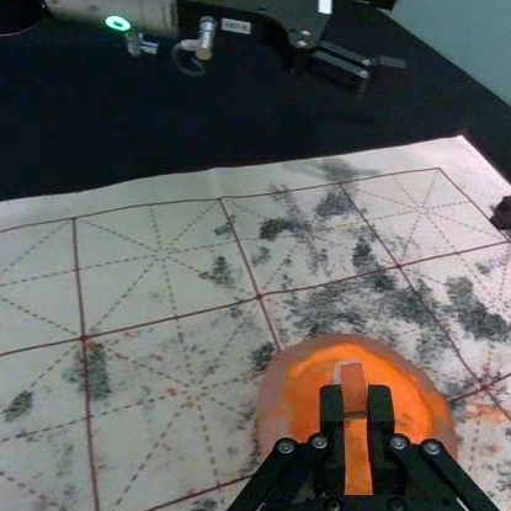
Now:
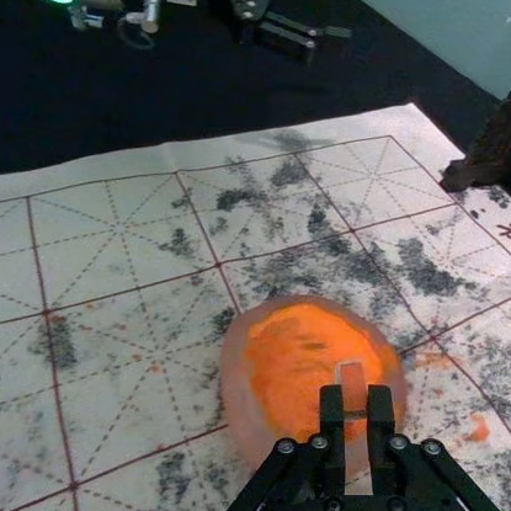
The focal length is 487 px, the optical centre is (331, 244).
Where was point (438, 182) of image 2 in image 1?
[489, 219]
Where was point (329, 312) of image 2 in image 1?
[373, 353]
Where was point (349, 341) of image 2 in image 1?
[394, 387]
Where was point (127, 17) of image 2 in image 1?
[182, 44]
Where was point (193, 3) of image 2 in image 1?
[248, 31]
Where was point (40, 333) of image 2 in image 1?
[76, 359]
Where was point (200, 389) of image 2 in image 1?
[235, 430]
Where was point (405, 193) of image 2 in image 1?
[454, 229]
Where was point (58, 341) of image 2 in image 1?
[93, 369]
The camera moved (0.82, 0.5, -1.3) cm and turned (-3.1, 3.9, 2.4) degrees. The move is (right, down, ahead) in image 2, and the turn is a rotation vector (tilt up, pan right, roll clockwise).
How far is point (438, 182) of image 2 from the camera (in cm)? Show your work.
Same point in image 1: (489, 219)
Lens distortion: small
Corrected for the turn = (489, 219) rotated by (3.1, -3.9, -2.4) degrees = (452, 187)
Shift in x = 452 - 438 = 14 px
Pixels from centre = 452 - 331 = 121 px
Depth = (focal length * move right - pixels from centre * move ahead) / shift = (487 * 0.82 - 121 * (-1.3)) / 14 = (399.34 - (-157.3)) / 14 = 556.64 / 14 = 39.8 cm
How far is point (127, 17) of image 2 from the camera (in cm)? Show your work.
Same point in image 1: (182, 44)
Lens distortion: small
Corrected for the turn = (182, 44) rotated by (3.1, -3.9, -2.4) degrees = (131, 15)
Shift in x = 131 - 127 = 4 px, too small to triangulate
Estimated depth: about 29.3 cm
